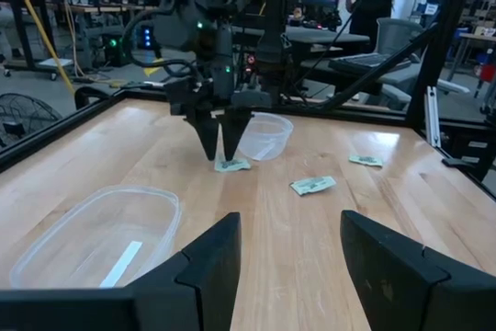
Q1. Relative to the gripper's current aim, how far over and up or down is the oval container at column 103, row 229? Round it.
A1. left: 19 centimeters; down: 12 centimeters

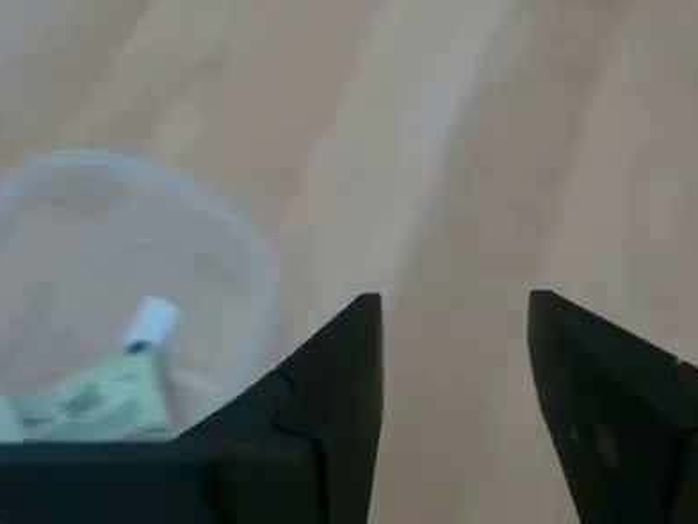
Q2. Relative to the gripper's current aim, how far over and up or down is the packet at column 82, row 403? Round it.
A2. left: 12 centimeters; down: 7 centimeters

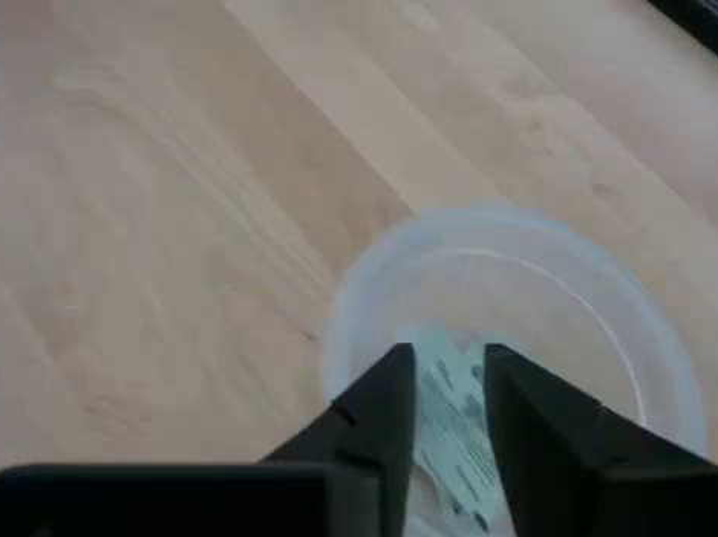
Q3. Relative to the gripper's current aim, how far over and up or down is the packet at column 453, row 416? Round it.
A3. right: 1 centimeter; down: 5 centimeters

